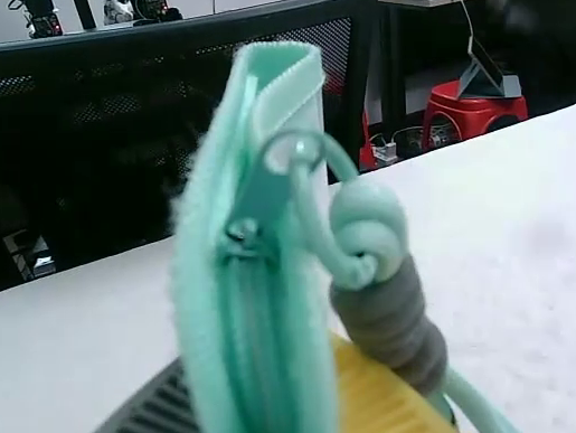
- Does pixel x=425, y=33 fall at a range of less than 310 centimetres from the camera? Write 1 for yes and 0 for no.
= 1
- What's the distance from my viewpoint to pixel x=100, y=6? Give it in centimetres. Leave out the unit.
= 143.9
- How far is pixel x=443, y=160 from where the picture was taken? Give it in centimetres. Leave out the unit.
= 54.9
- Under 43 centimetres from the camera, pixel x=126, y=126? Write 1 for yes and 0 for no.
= 0
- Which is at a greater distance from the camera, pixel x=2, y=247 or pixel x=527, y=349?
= pixel x=2, y=247
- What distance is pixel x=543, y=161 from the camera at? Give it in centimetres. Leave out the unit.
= 51.1
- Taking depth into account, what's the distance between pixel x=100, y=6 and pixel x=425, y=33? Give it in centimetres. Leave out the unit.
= 123.3
